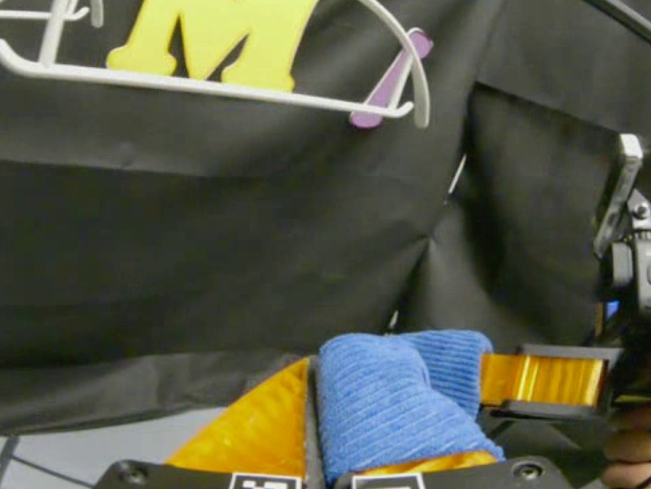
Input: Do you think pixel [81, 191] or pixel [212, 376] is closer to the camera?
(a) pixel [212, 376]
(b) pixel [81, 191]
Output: (b)
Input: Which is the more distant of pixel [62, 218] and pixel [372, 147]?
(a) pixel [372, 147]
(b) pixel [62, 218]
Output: (a)
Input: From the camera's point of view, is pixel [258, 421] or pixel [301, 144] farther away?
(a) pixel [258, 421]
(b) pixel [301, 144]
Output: (b)
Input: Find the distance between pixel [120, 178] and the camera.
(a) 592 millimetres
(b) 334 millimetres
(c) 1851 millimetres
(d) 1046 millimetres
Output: (a)
